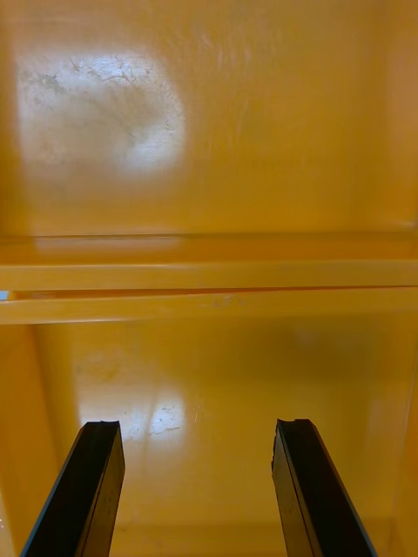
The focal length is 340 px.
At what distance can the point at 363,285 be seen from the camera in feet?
0.611

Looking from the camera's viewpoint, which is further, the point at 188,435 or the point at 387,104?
the point at 188,435

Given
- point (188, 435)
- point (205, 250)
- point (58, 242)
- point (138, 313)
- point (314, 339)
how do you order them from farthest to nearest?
point (188, 435), point (314, 339), point (58, 242), point (205, 250), point (138, 313)

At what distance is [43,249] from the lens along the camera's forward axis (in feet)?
0.732

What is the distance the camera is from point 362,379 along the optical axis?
27.4cm

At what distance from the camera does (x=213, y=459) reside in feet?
0.962

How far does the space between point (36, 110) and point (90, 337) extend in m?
0.163

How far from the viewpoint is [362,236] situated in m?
0.240

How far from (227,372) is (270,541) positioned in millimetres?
186

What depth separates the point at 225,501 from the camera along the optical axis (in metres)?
0.305

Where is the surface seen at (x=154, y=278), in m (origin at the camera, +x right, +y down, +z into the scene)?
(-0.025, 0.004, 0.186)

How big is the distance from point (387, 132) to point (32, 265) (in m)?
0.239

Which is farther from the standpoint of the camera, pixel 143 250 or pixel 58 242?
pixel 58 242

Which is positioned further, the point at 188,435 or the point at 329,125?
the point at 188,435

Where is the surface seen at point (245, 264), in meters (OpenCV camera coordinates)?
(0.024, -0.003, 0.184)

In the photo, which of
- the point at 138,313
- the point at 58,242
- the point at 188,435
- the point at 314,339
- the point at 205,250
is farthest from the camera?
the point at 188,435

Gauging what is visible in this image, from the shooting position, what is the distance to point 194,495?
303mm

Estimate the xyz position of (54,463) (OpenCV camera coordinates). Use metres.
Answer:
(-0.126, 0.167, 0.292)

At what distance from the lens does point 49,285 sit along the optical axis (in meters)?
0.186

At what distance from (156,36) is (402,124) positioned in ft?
0.558

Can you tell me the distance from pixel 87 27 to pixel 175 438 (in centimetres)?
30.7

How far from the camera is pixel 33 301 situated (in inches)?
7.27

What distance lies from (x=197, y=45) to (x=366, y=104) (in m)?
0.116
